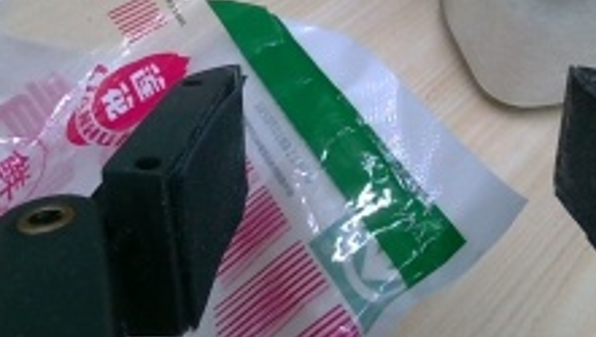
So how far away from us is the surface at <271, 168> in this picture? 11.1 centimeters
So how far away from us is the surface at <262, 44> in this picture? 12.7 centimeters
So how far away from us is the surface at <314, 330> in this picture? 10.6 centimeters
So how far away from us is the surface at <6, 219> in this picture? 7.5 centimeters
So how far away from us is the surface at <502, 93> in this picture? 19.8 centimeters
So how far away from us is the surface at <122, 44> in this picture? 14.4 centimeters
